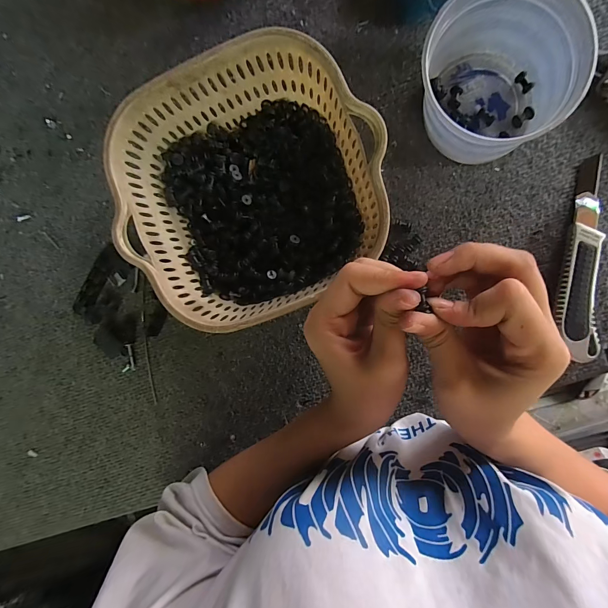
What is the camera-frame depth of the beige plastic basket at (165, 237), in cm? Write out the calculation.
Edges: (246, 32), (246, 329)
Actual size parallel to the image plane ≈ 25.7 cm
Size in the image = 329 − 32 = 297 px
Focal length ≈ 330 px
Depth = focal length × actual size / size in the image = 330 × 25.7 / 297 = 28.6 cm
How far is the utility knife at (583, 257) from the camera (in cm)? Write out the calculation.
Edges: (584, 160), (575, 363)
Actual size parallel to the image plane ≈ 18.4 cm
Size in the image = √((584 − 575)² + (363 − 160)²) = 203 px
Depth = focal length × actual size / size in the image = 330 × 18.4 / 203 = 29.9 cm
